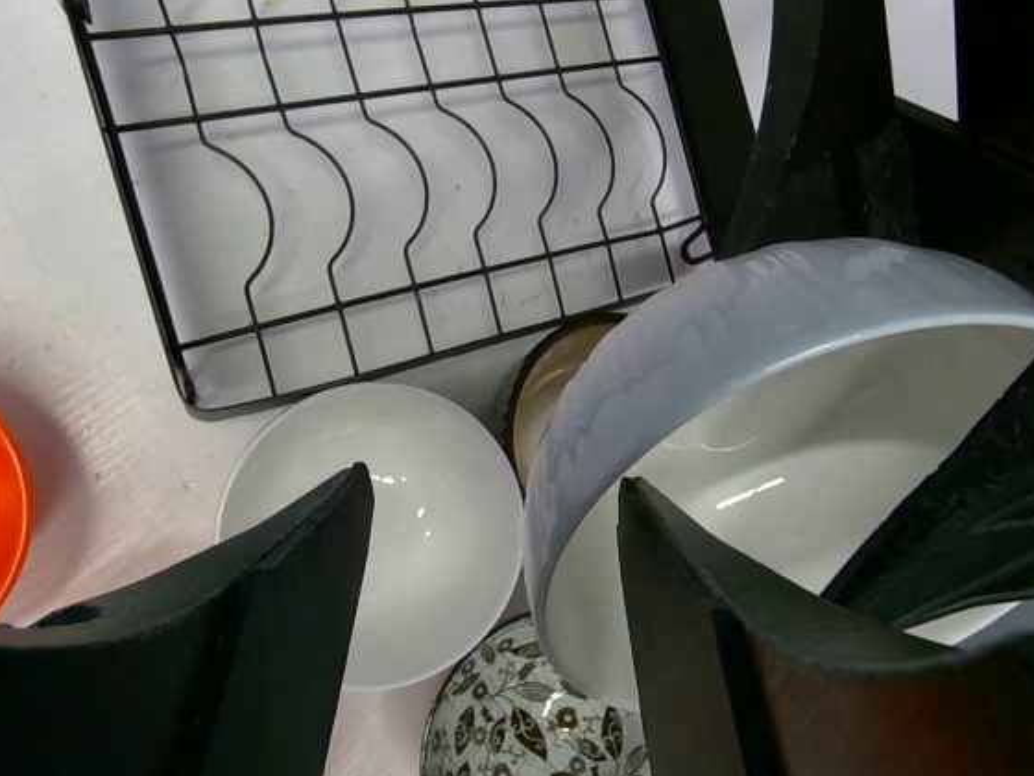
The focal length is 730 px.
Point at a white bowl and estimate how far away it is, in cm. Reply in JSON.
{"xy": [444, 545], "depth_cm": 33.3}
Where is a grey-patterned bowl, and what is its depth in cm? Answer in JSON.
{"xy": [530, 760], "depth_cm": 35.0}
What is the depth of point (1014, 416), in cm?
11.0
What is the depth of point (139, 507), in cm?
30.1
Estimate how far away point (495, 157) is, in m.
0.356
